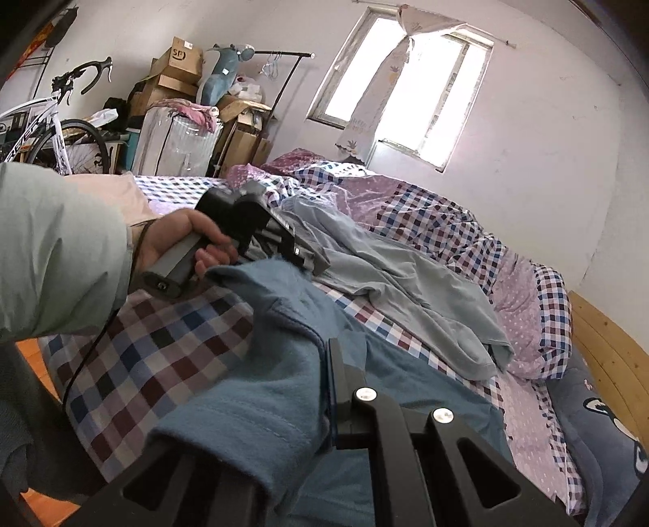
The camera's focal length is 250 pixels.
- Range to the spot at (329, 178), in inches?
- 39 inches.
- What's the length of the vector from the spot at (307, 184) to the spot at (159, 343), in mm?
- 957 millimeters.
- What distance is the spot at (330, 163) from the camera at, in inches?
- 42 inches.
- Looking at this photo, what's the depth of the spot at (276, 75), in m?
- 1.34 meters.
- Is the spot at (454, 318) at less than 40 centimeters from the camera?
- No.
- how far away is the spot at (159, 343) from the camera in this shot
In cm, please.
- 23 centimeters.
